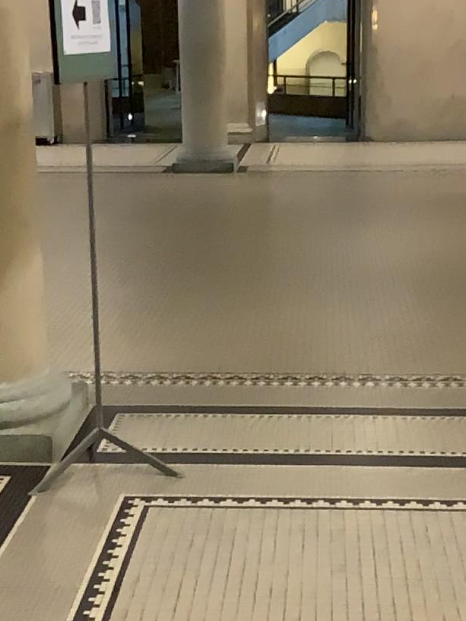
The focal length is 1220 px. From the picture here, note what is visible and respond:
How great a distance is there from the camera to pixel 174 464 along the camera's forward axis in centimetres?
441

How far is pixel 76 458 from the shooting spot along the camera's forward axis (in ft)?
14.7

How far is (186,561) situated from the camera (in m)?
3.68

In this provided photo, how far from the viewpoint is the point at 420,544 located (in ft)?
12.4
